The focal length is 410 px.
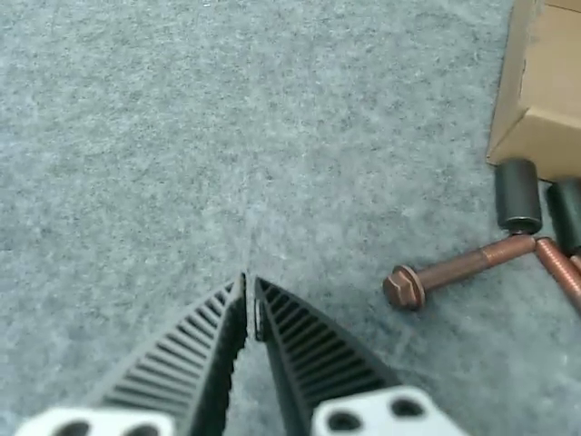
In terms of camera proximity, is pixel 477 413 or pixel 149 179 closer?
pixel 477 413

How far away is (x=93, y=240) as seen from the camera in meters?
0.19

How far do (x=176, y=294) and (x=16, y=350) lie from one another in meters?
0.07

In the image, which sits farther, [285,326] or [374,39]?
[374,39]

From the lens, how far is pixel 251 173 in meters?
0.20

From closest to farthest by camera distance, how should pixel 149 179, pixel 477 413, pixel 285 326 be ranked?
pixel 285 326, pixel 477 413, pixel 149 179

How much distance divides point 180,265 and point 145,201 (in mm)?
39

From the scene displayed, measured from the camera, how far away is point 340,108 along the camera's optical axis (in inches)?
8.60

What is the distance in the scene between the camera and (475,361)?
0.16 m

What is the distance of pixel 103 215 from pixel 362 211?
4.77 inches

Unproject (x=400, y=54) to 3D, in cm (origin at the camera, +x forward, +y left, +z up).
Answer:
(23.8, -6.5, 9.7)

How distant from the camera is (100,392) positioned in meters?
0.08

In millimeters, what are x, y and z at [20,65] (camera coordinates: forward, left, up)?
(241, 158, 92)

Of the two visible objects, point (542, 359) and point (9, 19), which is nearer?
point (542, 359)

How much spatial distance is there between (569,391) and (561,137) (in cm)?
10.2

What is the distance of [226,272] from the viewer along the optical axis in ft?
0.58

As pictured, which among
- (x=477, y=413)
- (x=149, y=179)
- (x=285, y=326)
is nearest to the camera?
(x=285, y=326)

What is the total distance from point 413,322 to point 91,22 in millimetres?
256

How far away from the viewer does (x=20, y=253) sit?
0.18 meters

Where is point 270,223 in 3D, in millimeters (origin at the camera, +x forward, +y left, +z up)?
(188, 8, -1)

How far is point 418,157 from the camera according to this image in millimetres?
203

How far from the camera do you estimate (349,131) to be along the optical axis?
0.21m

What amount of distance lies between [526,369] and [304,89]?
0.548ft
